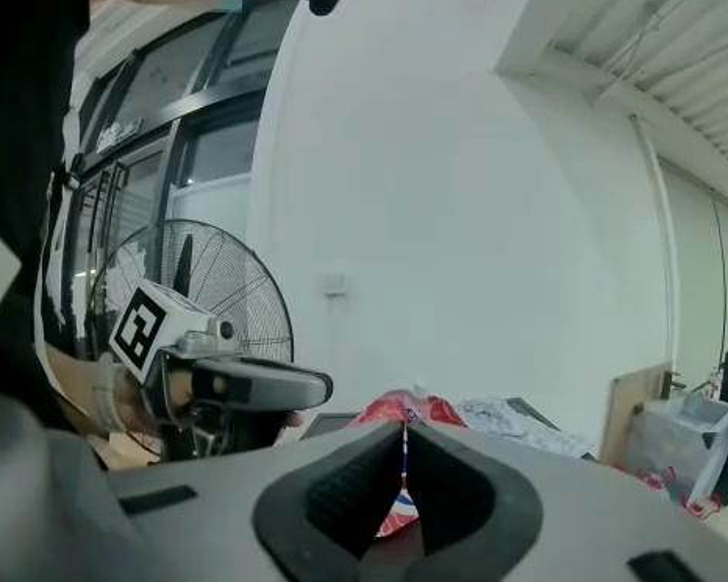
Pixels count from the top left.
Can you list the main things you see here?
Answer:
Fan, second gripper with a marker cube, red package, patterned cloth, clear bin, glass doors
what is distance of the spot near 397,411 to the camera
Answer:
310 millimetres
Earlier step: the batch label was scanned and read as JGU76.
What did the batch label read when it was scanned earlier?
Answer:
JGU76
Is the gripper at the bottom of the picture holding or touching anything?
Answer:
It appears to be gripping a shiny red package between its dark jaws.
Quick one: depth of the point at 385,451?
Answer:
84 millimetres
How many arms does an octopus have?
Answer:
An octopus has eight arms.
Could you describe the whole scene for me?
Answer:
A gripper's dark jaws are in the foreground with a shiny red package between them, in a room with white walls. On the left, a person's arm is by another gripper device carrying a black-and-white marker cube, in front of a large black fan and dark-framed glass doors. A patterned cloth lies beyond the package, and a clear bin sits off to the right.
